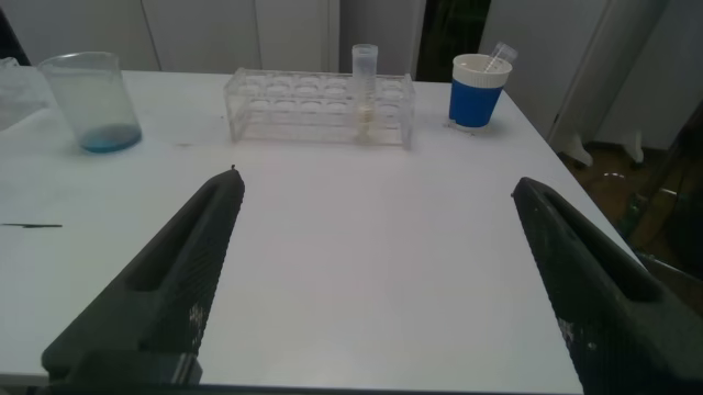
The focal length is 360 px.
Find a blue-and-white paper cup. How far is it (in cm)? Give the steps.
Location: (477, 86)
Endpoints: (477, 127), (482, 55)
Span in the image = √((482 − 477)² + (127 − 55)²) = 72 px
Real span ≈ 10.2 cm
Distance = focal length × real span ÷ span in the image = 360 × 10.2 ÷ 72 = 51.0 cm
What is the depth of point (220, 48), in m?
1.34
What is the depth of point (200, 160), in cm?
44.4
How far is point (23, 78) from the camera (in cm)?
52.3
